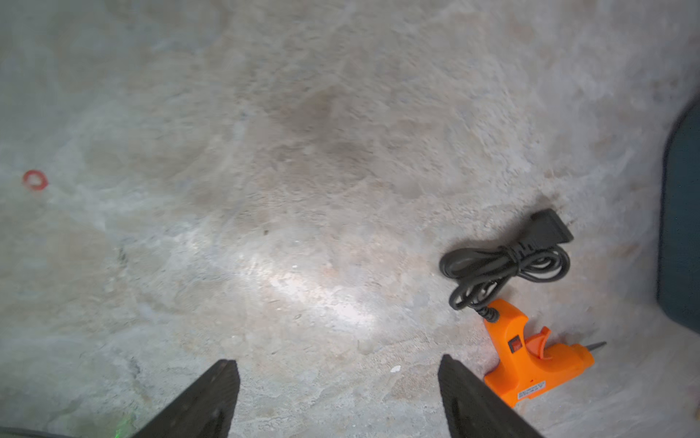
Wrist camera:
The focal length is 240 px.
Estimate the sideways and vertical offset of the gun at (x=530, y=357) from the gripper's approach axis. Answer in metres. 0.165 m to the right; 0.099 m down
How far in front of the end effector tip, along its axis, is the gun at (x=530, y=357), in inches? 3.1 in
